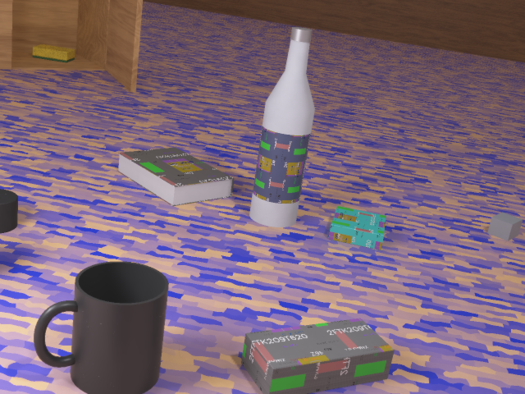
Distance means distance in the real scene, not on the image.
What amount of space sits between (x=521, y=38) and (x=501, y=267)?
3.164 m

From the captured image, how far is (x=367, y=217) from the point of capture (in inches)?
43.14

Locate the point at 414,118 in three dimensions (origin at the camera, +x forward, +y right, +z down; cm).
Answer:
(200.5, 44.4, -22.9)

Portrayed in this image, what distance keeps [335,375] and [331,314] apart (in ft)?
0.509

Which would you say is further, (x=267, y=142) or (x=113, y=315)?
(x=267, y=142)

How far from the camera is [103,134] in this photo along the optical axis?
141.7cm

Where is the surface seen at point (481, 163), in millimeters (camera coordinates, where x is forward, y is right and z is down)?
(1623, 518, -78)

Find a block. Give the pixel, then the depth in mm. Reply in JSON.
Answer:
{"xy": [504, 226], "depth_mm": 1158}

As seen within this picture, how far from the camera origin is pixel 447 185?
1.413 m

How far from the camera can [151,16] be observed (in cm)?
349.0

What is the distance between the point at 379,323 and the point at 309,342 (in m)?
0.163

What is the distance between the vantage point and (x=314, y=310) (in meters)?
0.839

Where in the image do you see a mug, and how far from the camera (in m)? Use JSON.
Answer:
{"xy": [111, 330], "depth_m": 0.604}

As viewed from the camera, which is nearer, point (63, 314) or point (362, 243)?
point (63, 314)

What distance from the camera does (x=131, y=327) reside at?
0.607 meters

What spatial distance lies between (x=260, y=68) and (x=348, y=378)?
6.142 feet

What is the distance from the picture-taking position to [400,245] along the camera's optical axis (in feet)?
3.532

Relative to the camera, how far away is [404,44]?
390.2 centimetres

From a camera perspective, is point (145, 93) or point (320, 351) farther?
point (145, 93)
